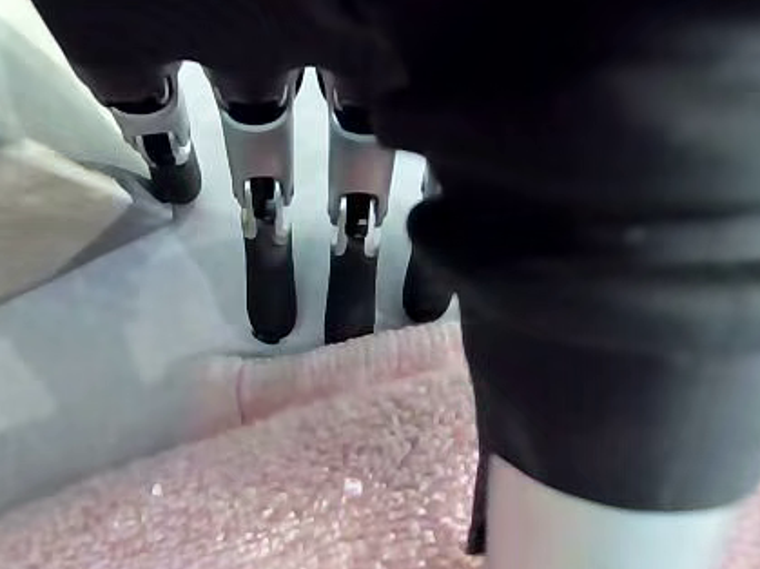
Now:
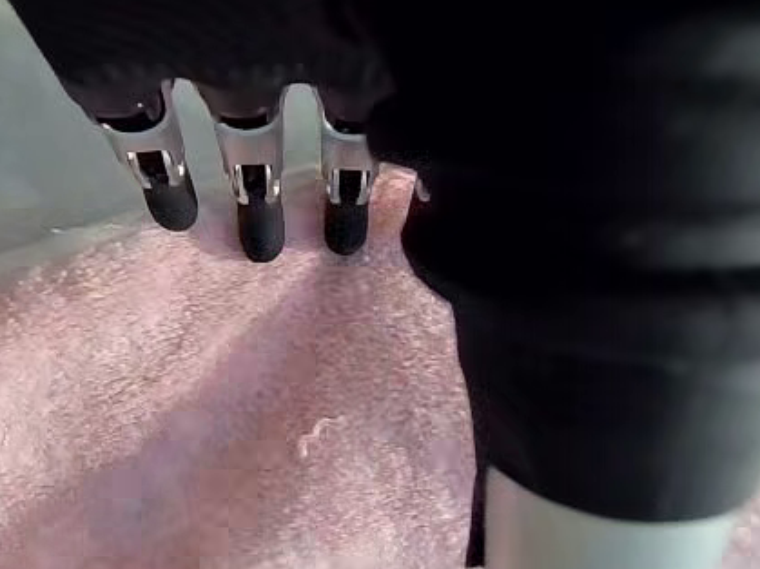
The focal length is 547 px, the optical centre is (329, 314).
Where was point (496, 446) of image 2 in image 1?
on the gripper
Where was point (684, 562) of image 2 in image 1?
on the gripper
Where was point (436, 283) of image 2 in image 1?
on the gripper
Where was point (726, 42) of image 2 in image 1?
on the gripper
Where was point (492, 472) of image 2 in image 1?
on the gripper
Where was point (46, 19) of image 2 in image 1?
on the gripper
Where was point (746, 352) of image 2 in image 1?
on the gripper
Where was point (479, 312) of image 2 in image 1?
on the gripper
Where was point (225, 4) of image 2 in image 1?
on the gripper
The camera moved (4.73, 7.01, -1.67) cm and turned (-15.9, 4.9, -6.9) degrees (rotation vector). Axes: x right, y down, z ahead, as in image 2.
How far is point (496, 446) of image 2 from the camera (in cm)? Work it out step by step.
Match in image 1: it moves with the camera, so can't triangulate
Depth by eye ≈ 6.7 cm
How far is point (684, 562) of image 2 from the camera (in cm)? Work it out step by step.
Match in image 1: it moves with the camera, so can't triangulate
Depth by eye ≈ 6.0 cm
